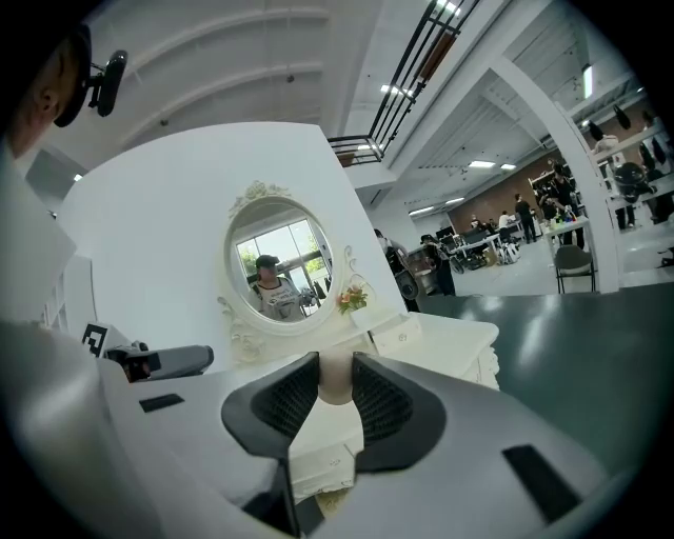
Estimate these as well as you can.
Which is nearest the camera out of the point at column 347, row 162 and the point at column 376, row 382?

the point at column 376, row 382

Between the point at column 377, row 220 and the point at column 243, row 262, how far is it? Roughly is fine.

357 cm

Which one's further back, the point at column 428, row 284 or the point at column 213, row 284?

the point at column 428, row 284

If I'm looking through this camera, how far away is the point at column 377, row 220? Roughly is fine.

371 cm

